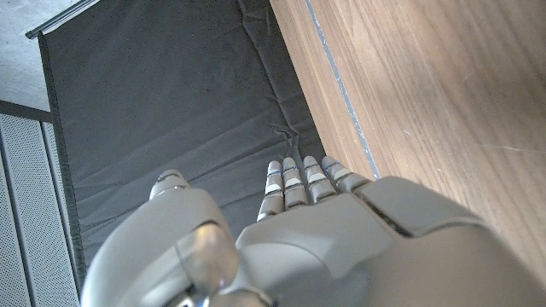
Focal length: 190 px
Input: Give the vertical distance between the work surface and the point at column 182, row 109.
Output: 376 mm
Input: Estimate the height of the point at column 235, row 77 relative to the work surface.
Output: 180 mm
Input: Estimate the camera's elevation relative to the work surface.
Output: 126 mm
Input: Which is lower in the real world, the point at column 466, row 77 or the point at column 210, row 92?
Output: the point at column 466, row 77
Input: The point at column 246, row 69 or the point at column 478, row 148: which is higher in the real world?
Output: the point at column 246, row 69
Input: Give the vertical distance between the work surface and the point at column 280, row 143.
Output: 115 mm
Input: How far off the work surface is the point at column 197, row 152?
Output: 366 mm
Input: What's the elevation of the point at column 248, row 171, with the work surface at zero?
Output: 231 mm
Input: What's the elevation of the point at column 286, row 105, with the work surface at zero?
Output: 59 mm
